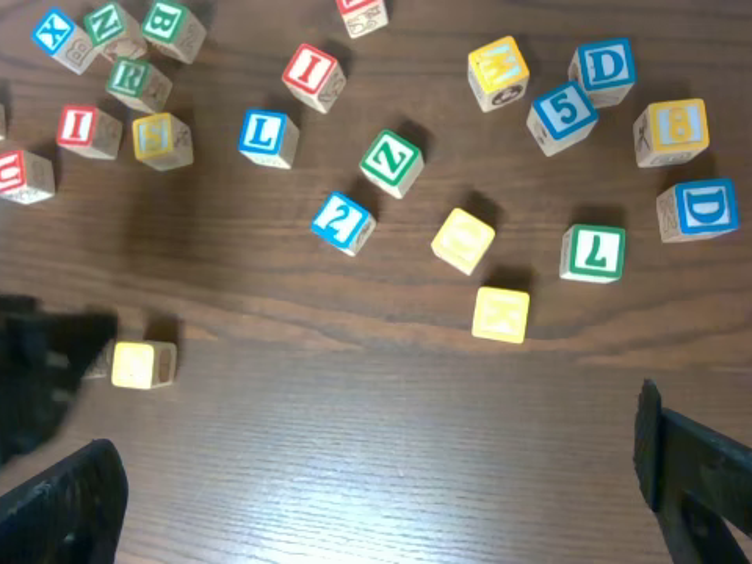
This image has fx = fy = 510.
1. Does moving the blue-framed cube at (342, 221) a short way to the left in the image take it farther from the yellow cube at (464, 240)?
yes
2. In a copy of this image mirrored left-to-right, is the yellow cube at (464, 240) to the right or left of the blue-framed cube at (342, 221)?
left
